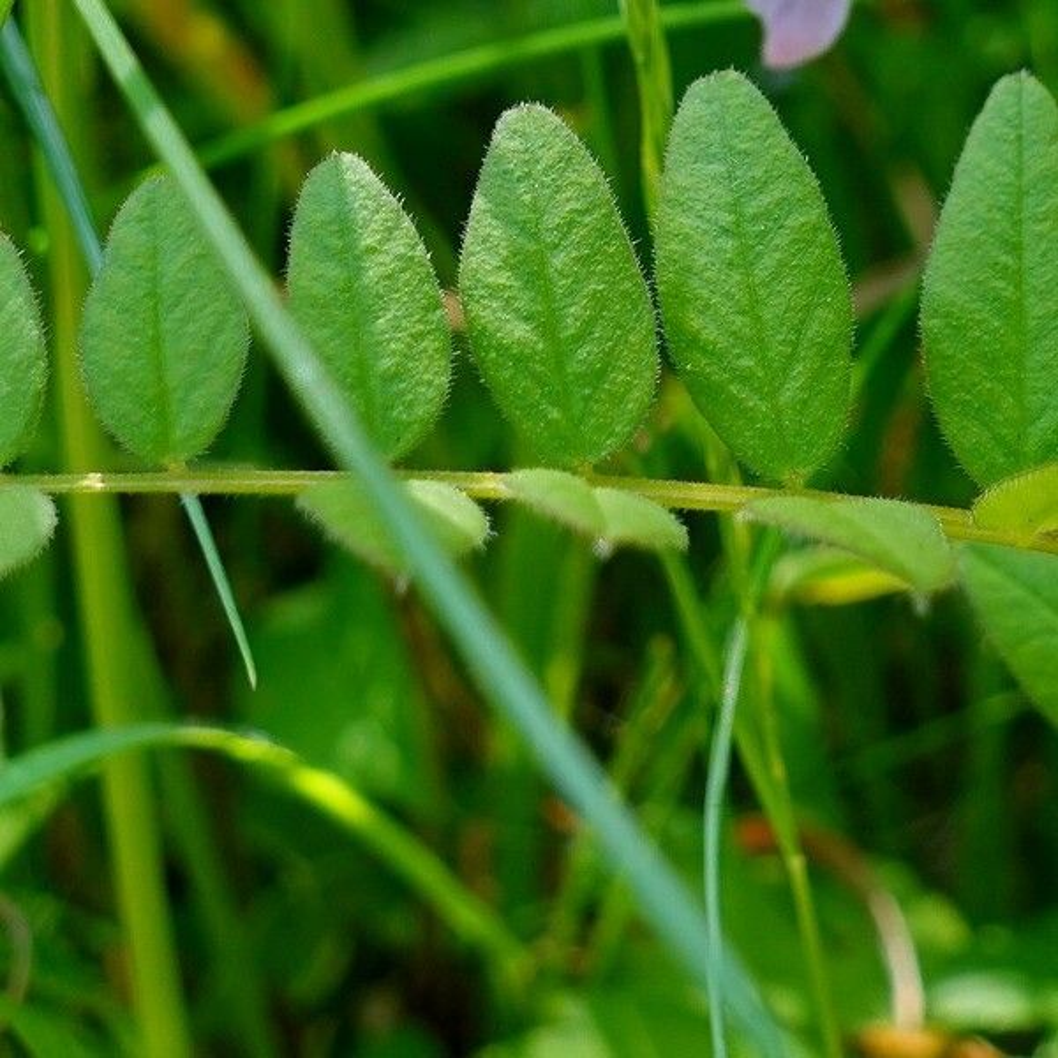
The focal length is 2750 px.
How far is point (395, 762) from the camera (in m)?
0.20
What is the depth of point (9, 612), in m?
0.20
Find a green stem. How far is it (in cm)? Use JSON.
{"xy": [713, 822], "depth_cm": 13.9}
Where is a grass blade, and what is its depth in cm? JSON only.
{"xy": [219, 581], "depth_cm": 14.0}
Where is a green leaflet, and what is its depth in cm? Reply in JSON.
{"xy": [752, 283], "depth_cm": 13.0}
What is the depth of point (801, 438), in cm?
13.0
